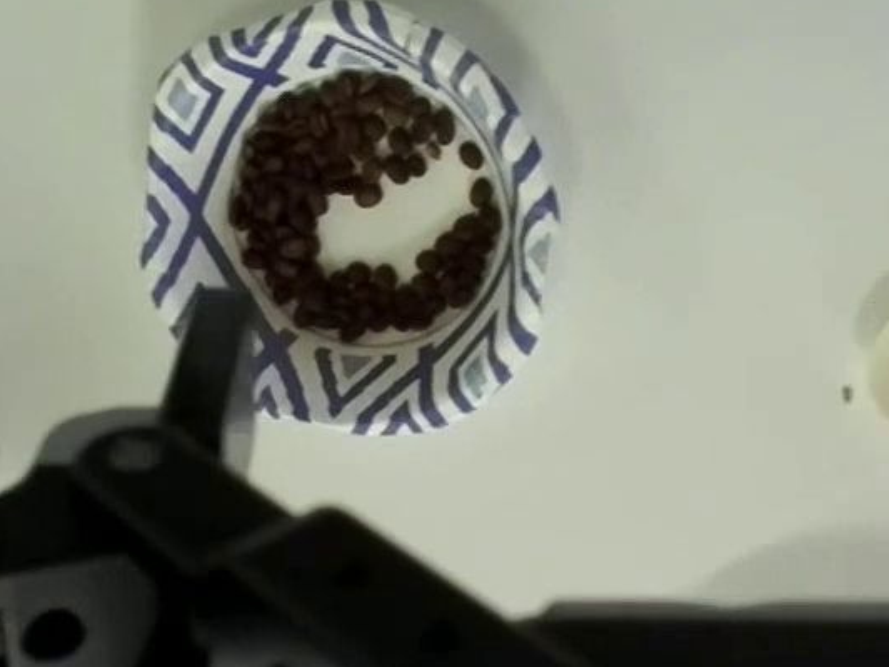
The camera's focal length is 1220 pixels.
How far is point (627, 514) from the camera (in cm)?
42.6
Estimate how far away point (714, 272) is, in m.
0.394
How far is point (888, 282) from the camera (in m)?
0.376
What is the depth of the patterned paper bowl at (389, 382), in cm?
41.0
